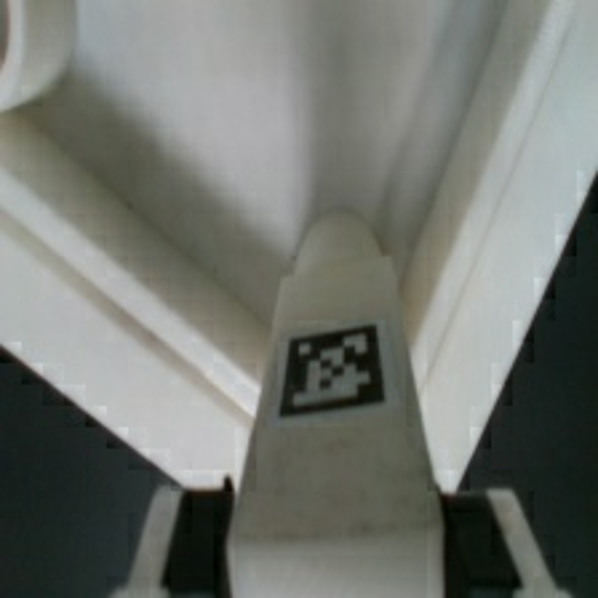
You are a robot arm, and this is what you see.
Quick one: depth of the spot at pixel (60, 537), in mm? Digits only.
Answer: 177
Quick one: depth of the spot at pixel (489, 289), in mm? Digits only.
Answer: 124
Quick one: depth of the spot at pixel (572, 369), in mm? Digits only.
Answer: 158
